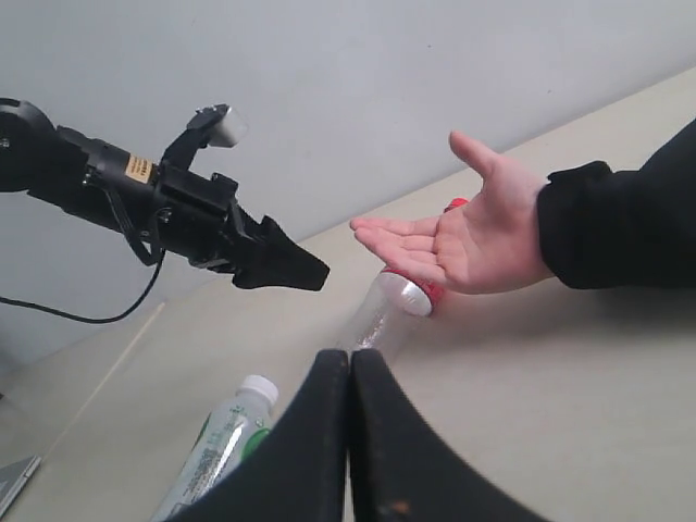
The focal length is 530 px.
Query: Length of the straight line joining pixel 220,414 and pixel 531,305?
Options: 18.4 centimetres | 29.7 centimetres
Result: 29.7 centimetres
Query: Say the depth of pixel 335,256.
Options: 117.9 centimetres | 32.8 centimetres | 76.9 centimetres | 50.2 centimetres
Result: 76.9 centimetres
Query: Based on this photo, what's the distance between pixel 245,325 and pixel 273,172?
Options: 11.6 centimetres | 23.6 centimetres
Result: 23.6 centimetres
